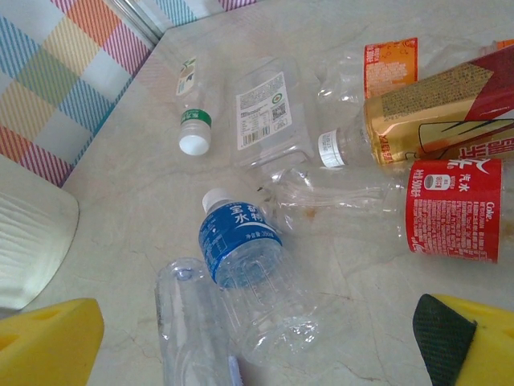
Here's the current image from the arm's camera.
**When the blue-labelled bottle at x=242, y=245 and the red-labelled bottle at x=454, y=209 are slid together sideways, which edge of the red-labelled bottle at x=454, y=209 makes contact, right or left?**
left

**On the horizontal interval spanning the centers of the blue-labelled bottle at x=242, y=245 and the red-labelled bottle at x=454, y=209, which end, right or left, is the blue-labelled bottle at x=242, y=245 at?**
left

